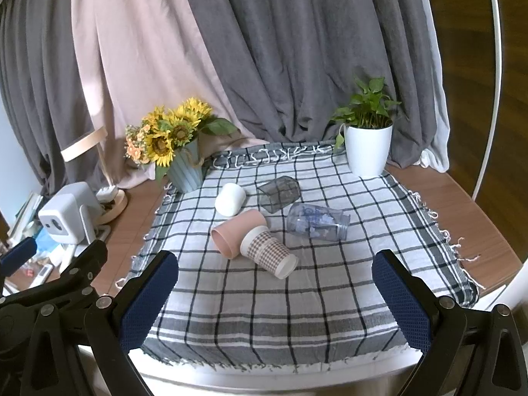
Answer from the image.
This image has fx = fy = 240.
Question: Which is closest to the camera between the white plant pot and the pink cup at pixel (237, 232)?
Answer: pink cup

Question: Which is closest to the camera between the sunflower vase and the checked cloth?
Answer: checked cloth

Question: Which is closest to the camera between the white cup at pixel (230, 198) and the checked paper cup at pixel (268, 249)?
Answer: checked paper cup

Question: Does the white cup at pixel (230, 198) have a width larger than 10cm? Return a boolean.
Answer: false

